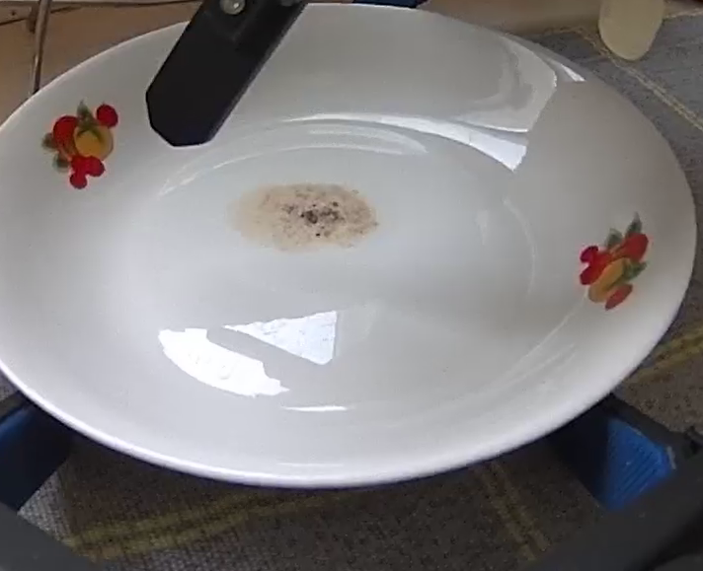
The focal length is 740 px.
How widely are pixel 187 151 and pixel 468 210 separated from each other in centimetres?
8.1

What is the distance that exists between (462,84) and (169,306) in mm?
109

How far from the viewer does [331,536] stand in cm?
13.7

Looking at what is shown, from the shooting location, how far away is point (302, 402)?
0.145 metres

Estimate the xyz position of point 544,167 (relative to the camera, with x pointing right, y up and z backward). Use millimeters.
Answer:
(52, 31, -190)

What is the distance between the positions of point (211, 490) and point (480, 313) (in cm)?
7.2

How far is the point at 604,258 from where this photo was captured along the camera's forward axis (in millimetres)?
164

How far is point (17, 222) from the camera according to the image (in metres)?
0.158

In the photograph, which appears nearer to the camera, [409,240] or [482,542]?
[482,542]

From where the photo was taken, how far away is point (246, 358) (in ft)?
0.509

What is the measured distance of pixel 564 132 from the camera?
7.51 inches

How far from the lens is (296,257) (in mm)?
182

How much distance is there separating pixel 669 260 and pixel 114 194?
13.7 centimetres

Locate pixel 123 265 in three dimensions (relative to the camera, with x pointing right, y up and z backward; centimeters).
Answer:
(-5.5, 0.4, -17.2)

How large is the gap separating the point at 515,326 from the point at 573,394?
0.147 feet

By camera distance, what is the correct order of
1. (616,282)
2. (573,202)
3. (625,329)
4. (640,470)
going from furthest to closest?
(573,202) > (616,282) > (625,329) > (640,470)

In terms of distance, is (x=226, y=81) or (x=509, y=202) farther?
(x=509, y=202)

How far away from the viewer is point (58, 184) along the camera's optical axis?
0.581 feet

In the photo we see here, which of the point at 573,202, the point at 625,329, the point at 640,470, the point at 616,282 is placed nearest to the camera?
the point at 640,470

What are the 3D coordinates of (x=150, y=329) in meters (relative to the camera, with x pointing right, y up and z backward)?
(-0.044, -0.010, -0.158)

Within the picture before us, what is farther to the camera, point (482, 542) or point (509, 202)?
point (509, 202)

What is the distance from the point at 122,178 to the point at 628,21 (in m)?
0.139

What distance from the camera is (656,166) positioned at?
0.163m
